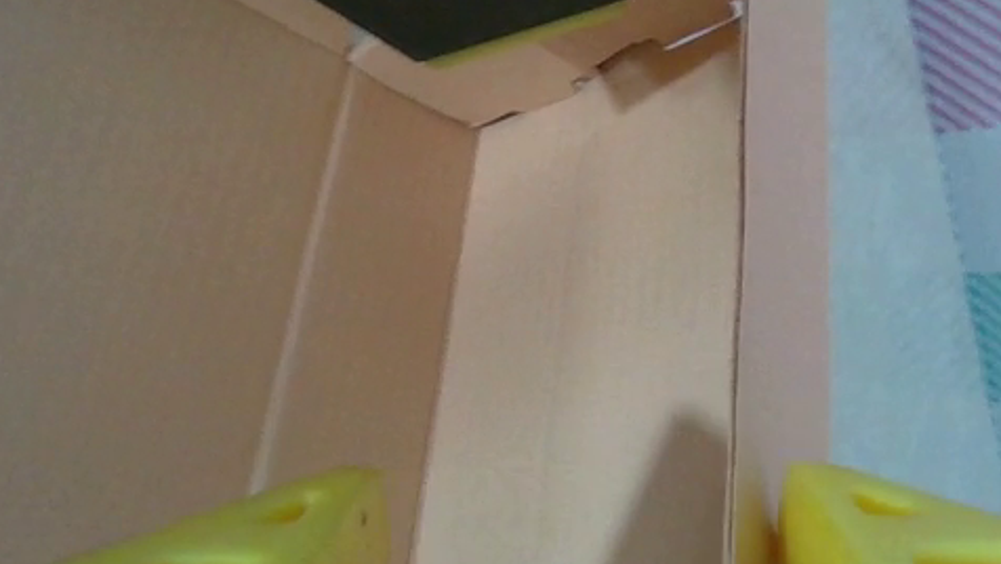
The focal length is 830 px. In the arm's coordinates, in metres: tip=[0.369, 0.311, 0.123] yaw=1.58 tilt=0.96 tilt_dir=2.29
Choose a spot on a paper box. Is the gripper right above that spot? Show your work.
Paper box: at (577, 325)
Where the gripper would land: (222, 424)
Error right in the image ≈ 0.061 m
Error up in the image ≈ 0.016 m
Image right, in the arm's axes = (cos(yaw), sin(yaw)) = (cos(1.58), sin(1.58)) = (-0.009, 1.000)
Image up, in the arm's axes = (-sin(yaw), cos(yaw)) = (-1.000, -0.009)
Move = error right × image right + error up × image up = 0.061 × (-0.009, 1.000) + 0.016 × (-1.000, -0.009) = (-0.017, 0.061) m
New position = tip + move = (0.369, 0.311) + (-0.017, 0.061) = (0.352, 0.372) m
Length of the move = √((-0.017)² + 0.061²) = 0.063 m
Lined up (within 0.02 m)? 0.063 ≥ 0.02, so no
